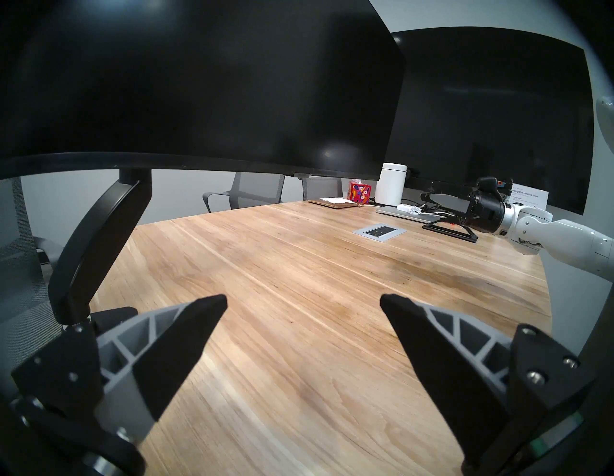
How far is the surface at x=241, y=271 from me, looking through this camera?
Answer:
About 48.6 centimetres
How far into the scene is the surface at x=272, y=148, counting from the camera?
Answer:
About 32.3 centimetres
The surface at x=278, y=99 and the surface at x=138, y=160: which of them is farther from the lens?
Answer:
The surface at x=278, y=99
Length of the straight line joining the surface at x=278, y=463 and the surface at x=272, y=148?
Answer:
About 35.6 centimetres
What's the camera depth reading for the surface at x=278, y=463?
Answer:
About 16.9 centimetres
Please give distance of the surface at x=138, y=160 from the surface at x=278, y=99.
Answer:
About 19.5 centimetres
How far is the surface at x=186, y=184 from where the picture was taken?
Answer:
About 242.1 centimetres
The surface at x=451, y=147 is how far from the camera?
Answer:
About 128.2 centimetres
